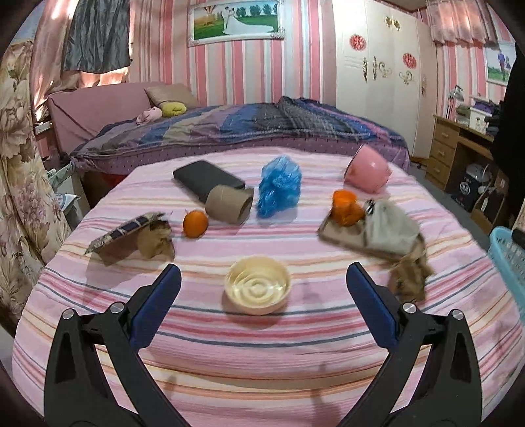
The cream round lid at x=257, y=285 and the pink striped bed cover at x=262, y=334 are 5 cm apart.
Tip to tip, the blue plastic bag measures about 9 cm.
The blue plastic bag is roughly 6 cm across.
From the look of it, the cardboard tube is 26 cm from the camera.
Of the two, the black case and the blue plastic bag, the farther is the black case.
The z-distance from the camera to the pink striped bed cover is 14 cm.
